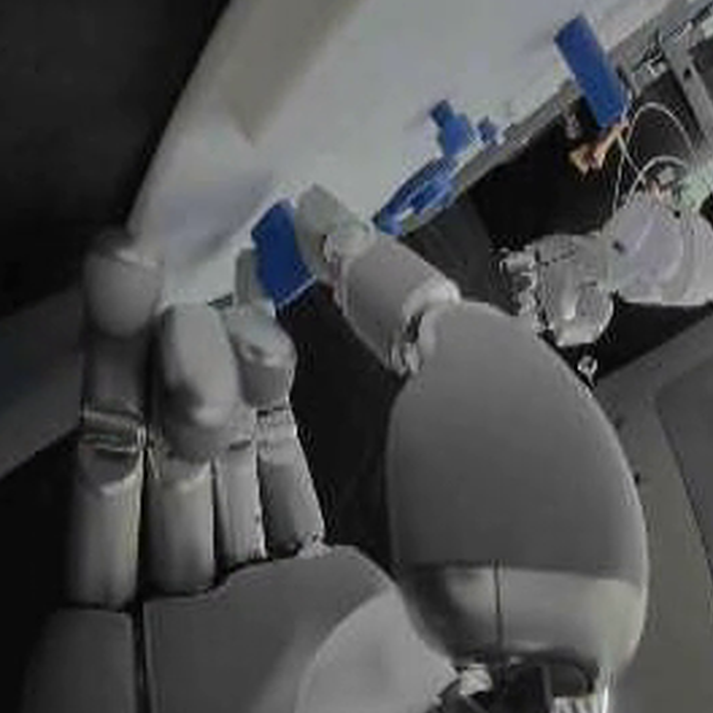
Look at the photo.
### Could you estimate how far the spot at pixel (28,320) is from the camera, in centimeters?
roughly 8.1 centimeters

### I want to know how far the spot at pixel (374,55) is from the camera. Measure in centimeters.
roughly 6.2 centimeters

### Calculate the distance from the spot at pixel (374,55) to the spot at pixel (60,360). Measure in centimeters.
roughly 14.6 centimeters

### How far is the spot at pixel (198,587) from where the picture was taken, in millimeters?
roughly 77 millimeters

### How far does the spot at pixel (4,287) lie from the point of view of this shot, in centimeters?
roughly 6.2 centimeters

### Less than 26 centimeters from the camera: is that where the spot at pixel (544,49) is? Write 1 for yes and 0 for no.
1

